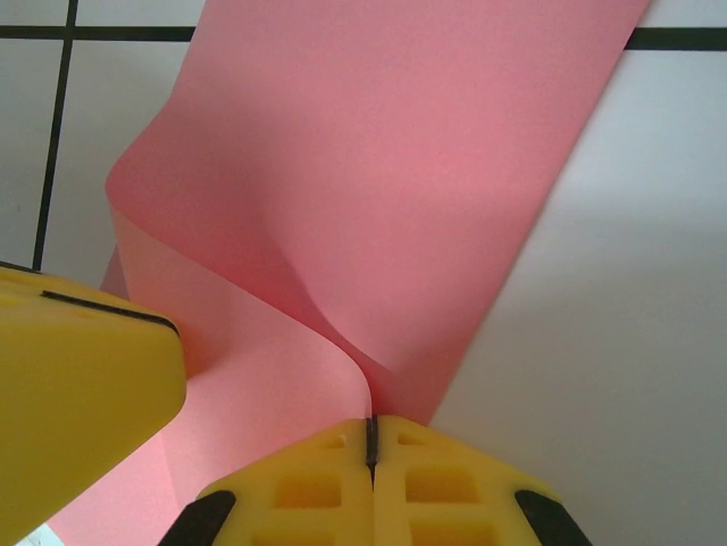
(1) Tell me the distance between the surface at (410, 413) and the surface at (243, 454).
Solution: 43mm
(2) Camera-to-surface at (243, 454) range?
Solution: 107mm
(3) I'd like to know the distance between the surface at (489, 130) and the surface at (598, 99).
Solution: 20mm
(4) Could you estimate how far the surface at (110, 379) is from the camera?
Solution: 67mm
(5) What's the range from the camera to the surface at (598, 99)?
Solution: 81mm
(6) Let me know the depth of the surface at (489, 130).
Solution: 88mm
